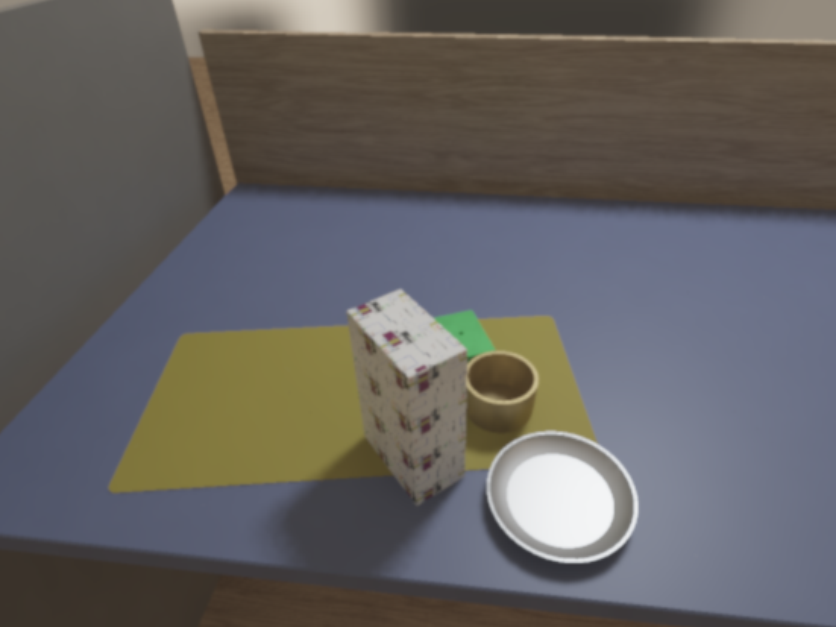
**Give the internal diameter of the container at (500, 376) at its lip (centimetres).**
7.5 centimeters

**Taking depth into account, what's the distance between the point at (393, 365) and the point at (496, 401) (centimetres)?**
17.2 centimeters

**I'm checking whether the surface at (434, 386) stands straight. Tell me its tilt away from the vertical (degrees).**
0 degrees

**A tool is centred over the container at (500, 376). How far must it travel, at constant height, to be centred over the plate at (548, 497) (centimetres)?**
13.3 centimeters

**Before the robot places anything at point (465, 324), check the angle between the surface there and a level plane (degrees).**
0 degrees

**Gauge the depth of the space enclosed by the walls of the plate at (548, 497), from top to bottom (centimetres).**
1.2 centimeters

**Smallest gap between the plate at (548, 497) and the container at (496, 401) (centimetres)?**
2.1 centimeters

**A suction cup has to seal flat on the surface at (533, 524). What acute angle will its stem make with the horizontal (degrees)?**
89 degrees

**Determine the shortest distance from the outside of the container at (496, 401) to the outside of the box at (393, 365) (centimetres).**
4.8 centimeters

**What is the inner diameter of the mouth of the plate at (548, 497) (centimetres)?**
13.9 centimeters

